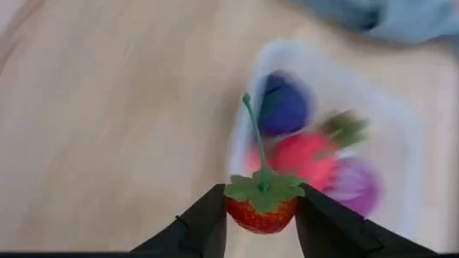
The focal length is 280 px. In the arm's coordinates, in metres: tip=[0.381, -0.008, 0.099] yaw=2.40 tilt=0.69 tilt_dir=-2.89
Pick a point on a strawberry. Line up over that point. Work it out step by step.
Strawberry: at (261, 207)
Going straight down, the gripper lands at: (260, 195)
Offset right in the picture ≈ -0.009 m
Offset up in the picture ≈ -0.005 m
Picture right, in the arm's axes = (cos(yaw), sin(yaw)) = (cos(2.40), sin(2.40)) = (-0.737, 0.675)
Picture up, in the arm's axes = (-sin(yaw), cos(yaw)) = (-0.675, -0.737)
Move = offset right * picture right + offset up * picture up = -0.009 * (-0.737, 0.675) + (-0.005) * (-0.675, -0.737) = (0.010, -0.002) m
Target = tip + move = (0.381, -0.008) + (0.010, -0.002) = (0.391, -0.010) m
Distance to move = sqrt(0.010^2 + (-0.002)^2) = 0.010 m
Lined up already (within 0.02 m)? 0.010 < 0.02, so yes
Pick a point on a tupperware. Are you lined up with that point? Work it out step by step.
Tupperware: at (403, 176)
Going straight down, the gripper lands at: (260, 195)
Offset right in the picture ≈ 0.249 m
Offset up in the picture ≈ 0.029 m
Picture right, in the arm's axes = (cos(yaw), sin(yaw)) = (cos(2.40), sin(2.40)) = (-0.737, 0.675)
Picture up, in the arm's axes = (-sin(yaw), cos(yaw)) = (-0.675, -0.737)
Move = offset right * picture right + offset up * picture up = 0.249 * (-0.737, 0.675) + 0.029 * (-0.675, -0.737) = (-0.203, 0.147) m
Target = tip + move = (0.381, -0.008) + (-0.203, 0.147) = (0.178, 0.139) m
Distance to move = sqrt((-0.203)^2 + 0.147^2) = 0.251 m
Lined up (within 0.02 m)? 0.251 >= 0.02, so no
